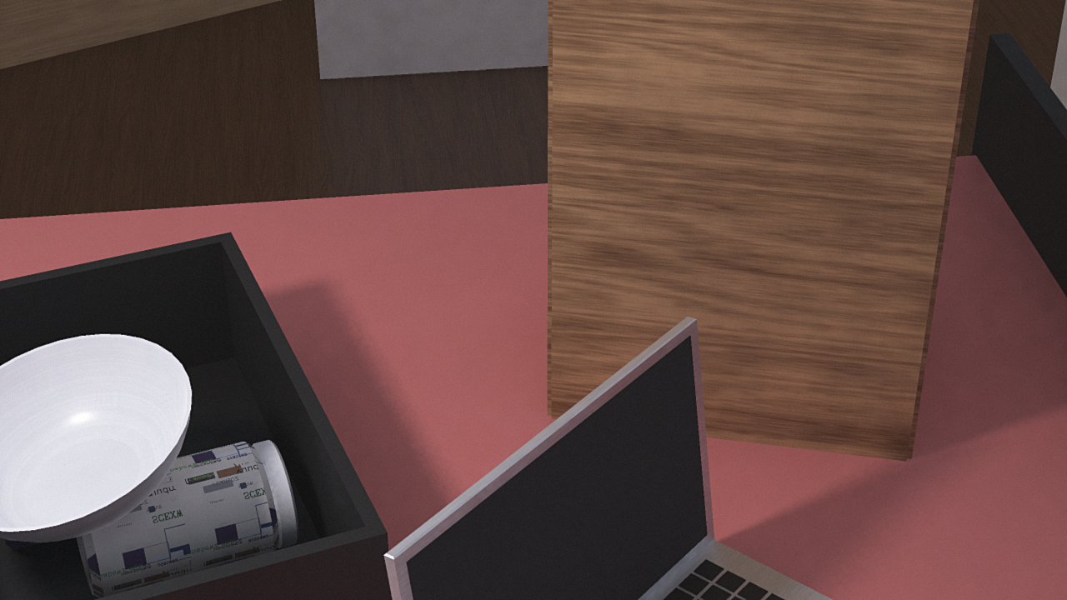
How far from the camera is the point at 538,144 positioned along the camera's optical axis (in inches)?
138.24

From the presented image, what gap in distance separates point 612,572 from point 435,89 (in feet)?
8.249

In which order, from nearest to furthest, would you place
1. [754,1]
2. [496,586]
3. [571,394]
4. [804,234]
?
[496,586] < [754,1] < [804,234] < [571,394]

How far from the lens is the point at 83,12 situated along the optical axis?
380.7 centimetres

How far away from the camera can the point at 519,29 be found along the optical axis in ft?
12.192

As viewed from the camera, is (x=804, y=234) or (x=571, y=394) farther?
(x=571, y=394)

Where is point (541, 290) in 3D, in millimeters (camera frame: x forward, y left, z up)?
(1660, -7, 9)

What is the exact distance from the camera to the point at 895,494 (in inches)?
56.20

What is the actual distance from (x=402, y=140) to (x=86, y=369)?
87.29 inches

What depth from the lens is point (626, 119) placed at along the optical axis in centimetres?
133.7

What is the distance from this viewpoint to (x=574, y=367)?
1473mm

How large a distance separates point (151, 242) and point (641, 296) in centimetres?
53.9

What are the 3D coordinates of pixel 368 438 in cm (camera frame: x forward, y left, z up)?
(148.6, 13.3, -11.2)

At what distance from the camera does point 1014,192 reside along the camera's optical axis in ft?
5.765

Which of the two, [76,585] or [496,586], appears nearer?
[496,586]

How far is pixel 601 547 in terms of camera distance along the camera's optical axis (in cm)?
125.0

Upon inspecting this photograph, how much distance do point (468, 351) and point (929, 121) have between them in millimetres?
475
